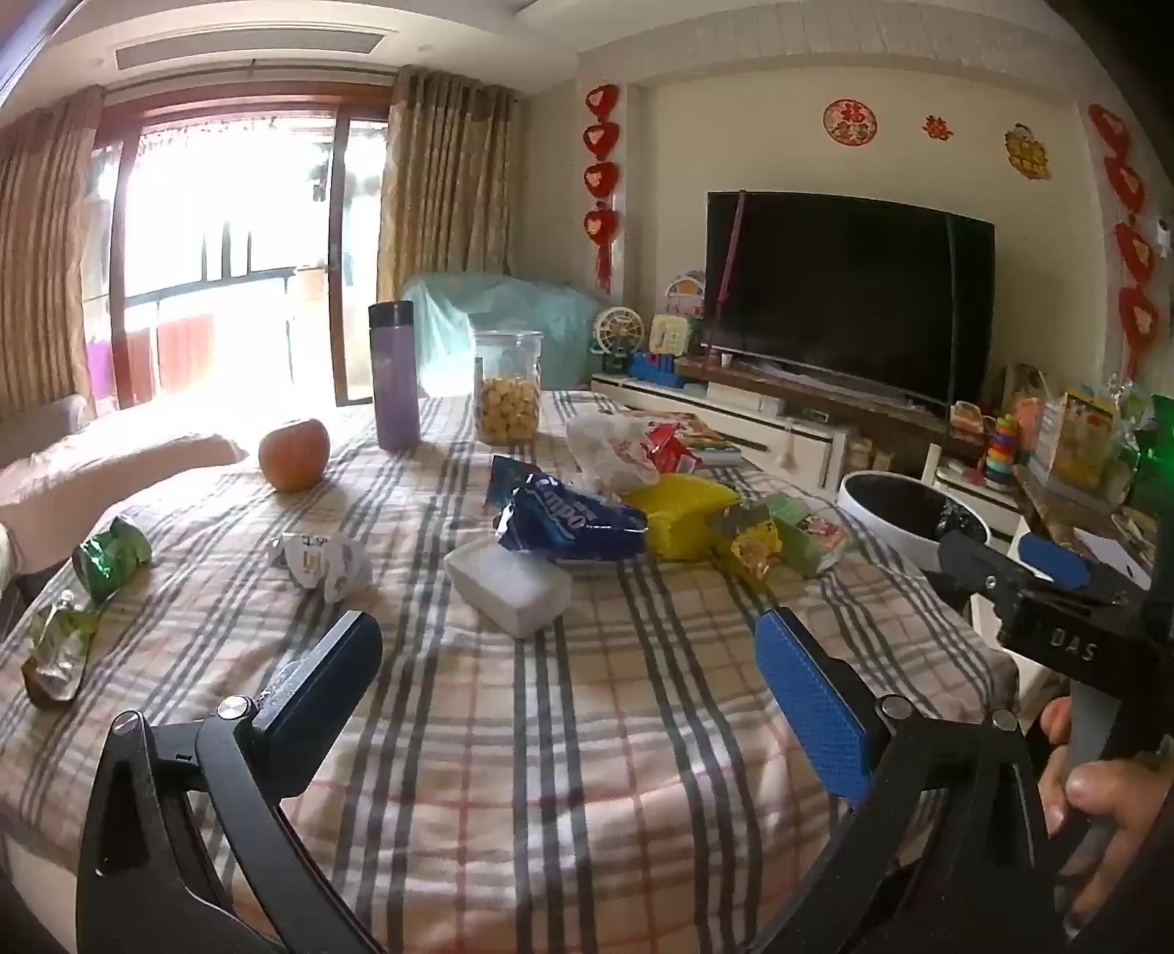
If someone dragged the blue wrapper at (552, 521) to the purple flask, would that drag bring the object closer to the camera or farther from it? farther
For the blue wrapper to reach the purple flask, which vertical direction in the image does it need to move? up
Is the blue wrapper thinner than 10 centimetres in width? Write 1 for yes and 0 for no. 1
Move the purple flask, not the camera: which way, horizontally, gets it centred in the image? right
